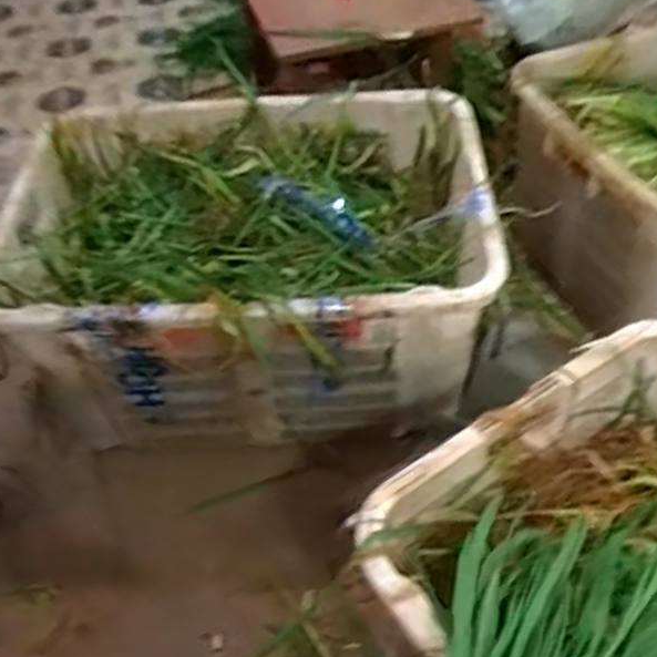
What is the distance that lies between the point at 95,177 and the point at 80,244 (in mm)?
188

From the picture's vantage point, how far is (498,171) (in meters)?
1.65

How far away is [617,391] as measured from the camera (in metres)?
0.90

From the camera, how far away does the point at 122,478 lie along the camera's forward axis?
126.6 cm

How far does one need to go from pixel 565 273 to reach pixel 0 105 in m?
1.42

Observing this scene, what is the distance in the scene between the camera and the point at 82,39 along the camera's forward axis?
89.26 inches

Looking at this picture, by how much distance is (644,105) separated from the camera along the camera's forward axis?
1.25m

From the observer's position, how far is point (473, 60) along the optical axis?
5.788 ft

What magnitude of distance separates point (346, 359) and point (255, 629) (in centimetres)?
39.3

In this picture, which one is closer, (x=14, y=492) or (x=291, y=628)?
(x=291, y=628)

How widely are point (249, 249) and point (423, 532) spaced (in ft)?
2.03

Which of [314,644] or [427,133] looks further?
[427,133]

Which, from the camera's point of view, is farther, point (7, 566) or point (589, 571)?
point (7, 566)

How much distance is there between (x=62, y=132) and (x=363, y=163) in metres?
0.58

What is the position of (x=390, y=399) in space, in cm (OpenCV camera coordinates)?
(9.5, 10.9, 114.3)

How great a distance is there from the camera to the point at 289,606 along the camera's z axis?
3.398 ft

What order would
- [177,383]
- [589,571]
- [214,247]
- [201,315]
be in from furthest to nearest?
[214,247]
[177,383]
[201,315]
[589,571]

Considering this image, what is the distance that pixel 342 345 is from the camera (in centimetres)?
103.2

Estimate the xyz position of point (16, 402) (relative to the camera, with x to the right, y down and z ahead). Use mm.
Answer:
(-556, 132, 1344)

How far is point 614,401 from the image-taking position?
91.4 centimetres

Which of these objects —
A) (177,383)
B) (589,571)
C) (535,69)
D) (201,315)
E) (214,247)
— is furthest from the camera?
(535,69)

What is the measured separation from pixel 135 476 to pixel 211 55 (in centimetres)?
152.9

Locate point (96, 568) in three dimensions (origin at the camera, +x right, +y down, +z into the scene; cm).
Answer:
(-34.1, 35.4, 111.2)
